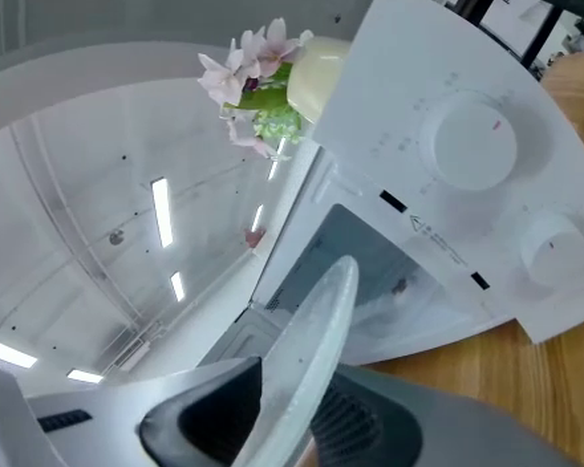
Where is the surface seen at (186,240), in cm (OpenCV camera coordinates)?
(-203.3, 10.2, 360.6)

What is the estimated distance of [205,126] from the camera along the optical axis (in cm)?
270.7

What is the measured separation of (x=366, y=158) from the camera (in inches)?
4.35

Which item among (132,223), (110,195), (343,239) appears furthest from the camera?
(132,223)

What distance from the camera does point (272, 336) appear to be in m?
0.339

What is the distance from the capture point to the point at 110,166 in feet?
5.968

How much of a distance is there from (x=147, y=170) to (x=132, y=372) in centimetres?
428.8

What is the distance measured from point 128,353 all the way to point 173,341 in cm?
106.7

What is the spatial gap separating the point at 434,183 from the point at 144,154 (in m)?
2.961

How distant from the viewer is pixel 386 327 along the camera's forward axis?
28.6cm

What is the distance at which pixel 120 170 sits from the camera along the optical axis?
6.397ft

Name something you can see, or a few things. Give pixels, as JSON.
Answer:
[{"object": "plate", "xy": [297, 365]}]

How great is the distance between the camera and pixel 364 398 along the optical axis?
55 millimetres

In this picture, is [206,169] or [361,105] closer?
[361,105]

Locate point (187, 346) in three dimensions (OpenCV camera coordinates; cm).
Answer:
(-225.6, 240.0, 357.9)

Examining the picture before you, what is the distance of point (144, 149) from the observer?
2.098 meters

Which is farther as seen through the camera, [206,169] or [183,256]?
[183,256]

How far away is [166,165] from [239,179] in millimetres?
1708
